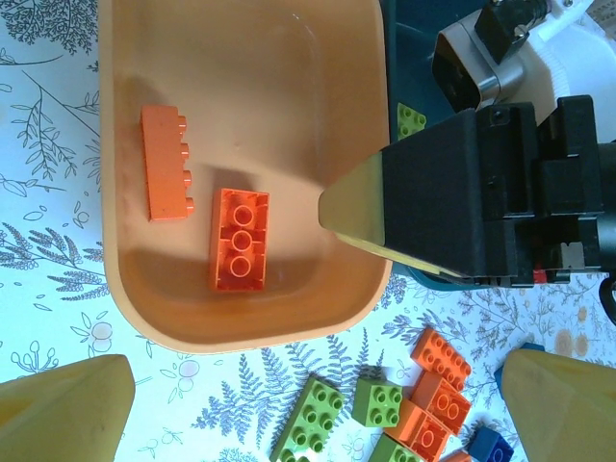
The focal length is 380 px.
With x increasing to the right across the image, is the x-coordinate of the orange lego at pixel (164, 125) greater than that of the lime brick at pixel (377, 401)?
No
Splitting the image with a vertical line between the lime brick at pixel (377, 401) and the orange lego at pixel (164, 125), is the orange lego at pixel (164, 125) in the left or right part?
Left
